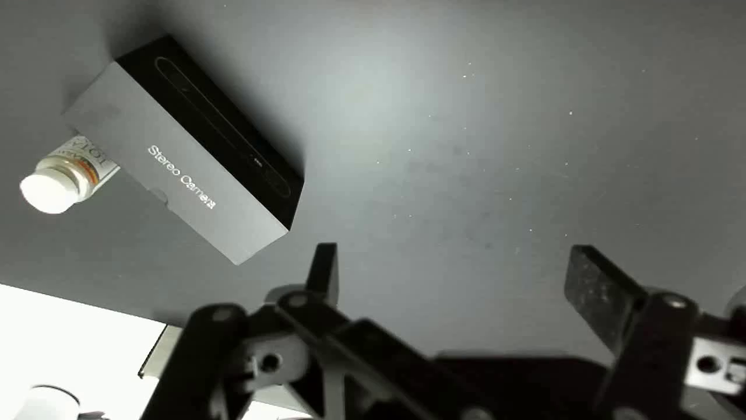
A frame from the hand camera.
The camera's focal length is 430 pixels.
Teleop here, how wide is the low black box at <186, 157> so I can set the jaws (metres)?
Around 0.122 metres, I'd say.
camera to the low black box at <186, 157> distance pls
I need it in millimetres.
373 millimetres from the camera.
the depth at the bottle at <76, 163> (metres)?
0.403 metres or so.
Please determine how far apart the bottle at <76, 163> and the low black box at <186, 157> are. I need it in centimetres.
My estimate is 12.1 centimetres.
